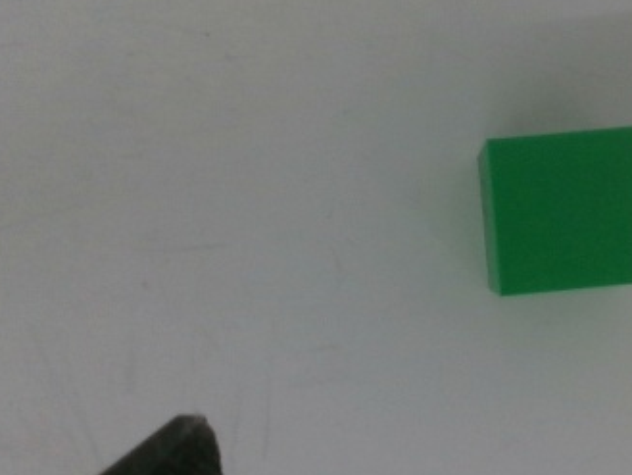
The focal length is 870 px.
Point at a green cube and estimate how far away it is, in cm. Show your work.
Location: (565, 189)
Opposite edges: (559, 132), (572, 288)
Apparent size = sqrt((572 - 559)^2 + (288 - 132)^2) = 157 px
True size ≈ 4.8 cm
Depth = focal length * true size / apparent size = 870 * 4.8 / 157 = 26.6 cm
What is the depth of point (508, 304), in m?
0.317
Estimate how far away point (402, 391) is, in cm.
31.5
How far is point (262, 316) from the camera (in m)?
0.313
